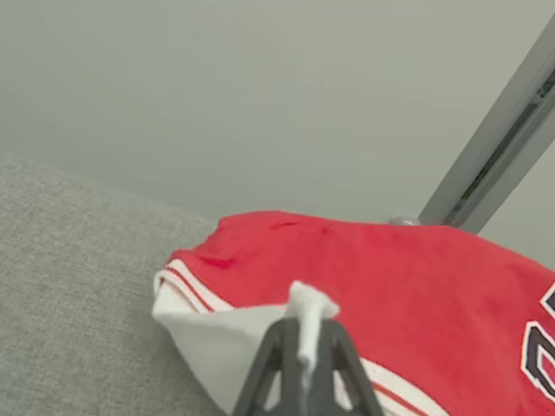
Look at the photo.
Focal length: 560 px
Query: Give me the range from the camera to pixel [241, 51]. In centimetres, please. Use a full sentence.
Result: The estimated depth of pixel [241, 51] from the camera is 52.2 cm.
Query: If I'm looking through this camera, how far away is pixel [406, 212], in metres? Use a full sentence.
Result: Pixel [406, 212] has a depth from the camera of 0.596 m.
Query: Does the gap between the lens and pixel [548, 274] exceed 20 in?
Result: No.
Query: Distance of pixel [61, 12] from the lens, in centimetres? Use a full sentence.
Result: Seen from the camera, pixel [61, 12] lies at a depth of 52.0 cm.
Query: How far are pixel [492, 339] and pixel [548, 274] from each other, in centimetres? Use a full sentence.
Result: In the real scene, pixel [492, 339] and pixel [548, 274] are separated by 5.4 cm, point to point.
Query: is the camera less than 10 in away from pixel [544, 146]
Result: No.
